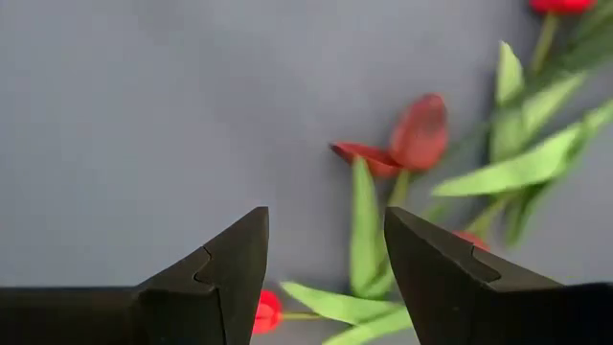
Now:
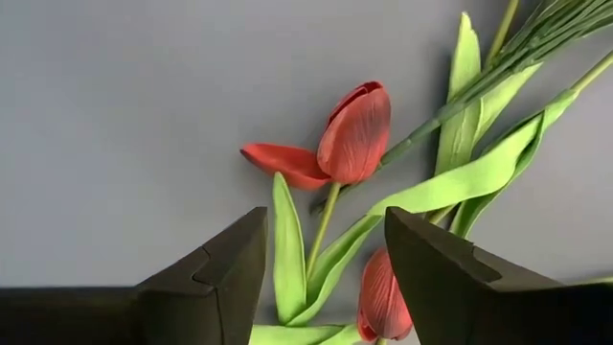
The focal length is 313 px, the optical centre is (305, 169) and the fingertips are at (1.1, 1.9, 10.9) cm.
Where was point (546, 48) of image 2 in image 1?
[580, 64]
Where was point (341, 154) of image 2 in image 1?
[409, 148]
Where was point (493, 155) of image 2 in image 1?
[539, 152]
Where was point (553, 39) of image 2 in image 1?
[585, 58]
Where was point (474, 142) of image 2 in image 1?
[523, 140]
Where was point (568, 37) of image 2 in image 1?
[599, 55]
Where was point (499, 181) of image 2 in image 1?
[545, 173]
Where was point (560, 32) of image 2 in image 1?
[591, 51]
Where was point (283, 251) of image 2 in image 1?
[364, 227]
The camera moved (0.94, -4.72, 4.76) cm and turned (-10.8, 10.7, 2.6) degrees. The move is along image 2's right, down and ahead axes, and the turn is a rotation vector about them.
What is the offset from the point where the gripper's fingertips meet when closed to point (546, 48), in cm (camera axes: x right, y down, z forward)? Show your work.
Match in image 1: (580, 64)
Lens distortion: small
With the camera's turn undone = (580, 64) rotated by (10.8, -10.7, -2.6) degrees = (501, 2)
Disparity in y = 2 - 48 = -46 px
Pixels from centre = 2 - 169 = -167 px
Depth = (focal length * move down - pixels from centre * move ahead) / disparity = (313 * (-4.72) - (-167) * 4.76) / (-46) = (-1477.36 - (-794.92)) / (-46) = -682.44 / (-46) = 14.8 cm
Right of the camera ≈ 11.6 cm
Down from the camera ≈ -5.9 cm
From the fingertips = (right, down, depth) - fingertips = (11.6, -5.9, 14.8) - (1.1, 1.9, 10.9) = (10.5, -7.8, 3.9) cm
Would the fingertips close on that exact spot? no
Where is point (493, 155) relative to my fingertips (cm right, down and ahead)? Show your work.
Match in image 1: (539, 152)
Lens distortion: small
With the camera's turn undone = (539, 152) rotated by (10.8, -10.7, -2.6) degrees = (461, 88)
Disparity in y = 88 - 155 = -67 px
Pixels from centre = 88 - 169 = -81 px
Depth = (focal length * move down - pixels from centre * move ahead) / disparity = (313 * (-4.72) - (-81) * 4.76) / (-67) = (-1477.36 - (-385.56)) / (-67) = -1091.8 / (-67) = 16.3 cm
Right of the camera = (x - centre x) * depth / focal length = (493 - 305) * 16.3 / 313 = 9.8 cm
Down from the camera = (y - centre y) * depth / focal length = (155 - 169) * 16.3 / 313 = -0.7 cm
From the fingertips = (right, down, depth) - fingertips = (9.8, -0.7, 16.3) - (1.1, 1.9, 10.9) = (8.7, -2.6, 5.4) cm
Would the fingertips close on that exact spot? no
